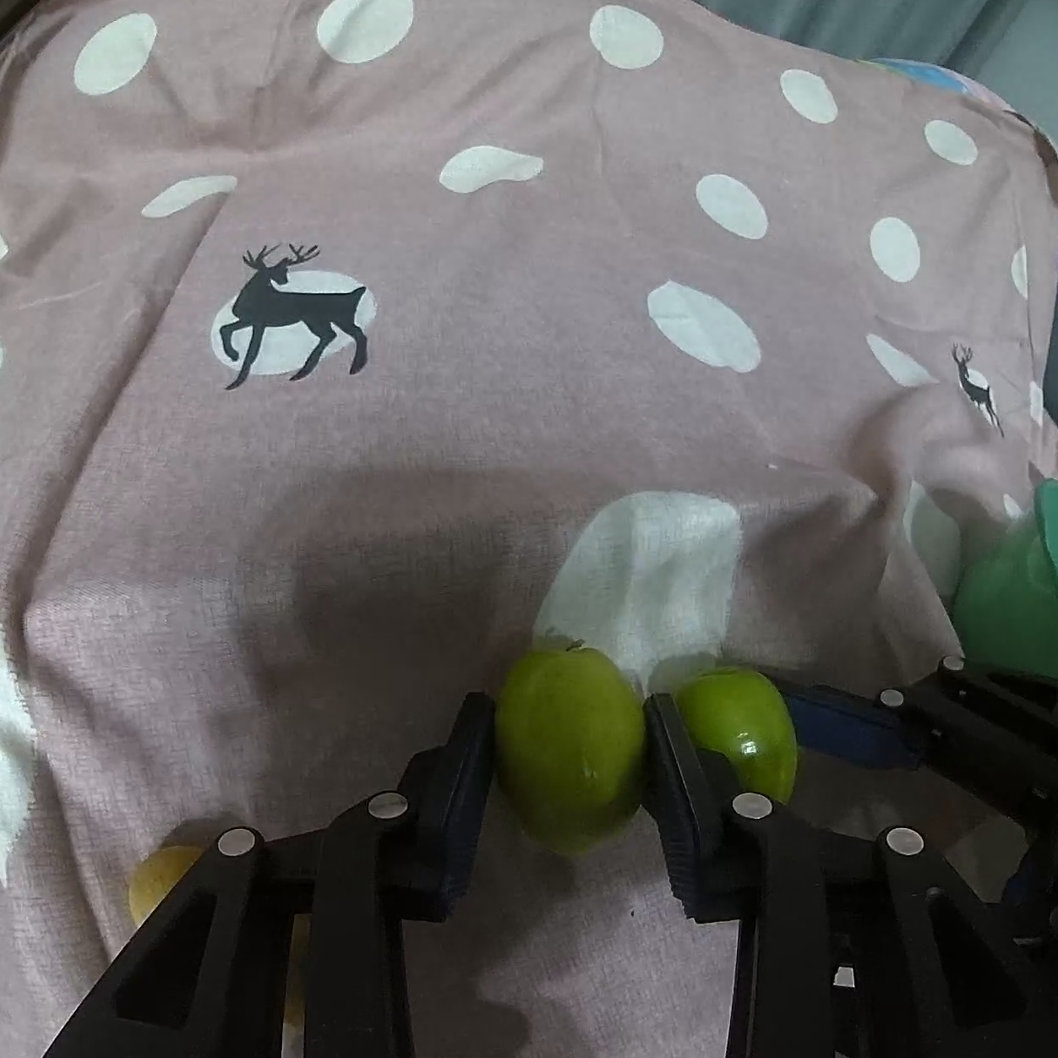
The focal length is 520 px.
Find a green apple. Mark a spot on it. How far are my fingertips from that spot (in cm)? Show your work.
Where the fingertips would meet: at (570, 708), depth ≈ 13.1 cm
Green apple: at (568, 714), depth ≈ 10.0 cm
Forward = object depth - fingertip depth = 10.0 - 13.1 = -3.1 cm
Right of the fingertips ≈ 0.0 cm
Down from the fingertips ≈ -0.7 cm
Distance = √(forward² + right² + down²) = √((-3.1)² + 0.0² + (-0.7)²) = 3.2 cm
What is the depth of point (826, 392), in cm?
25.8
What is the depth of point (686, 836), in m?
0.075
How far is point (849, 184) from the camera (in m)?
0.344
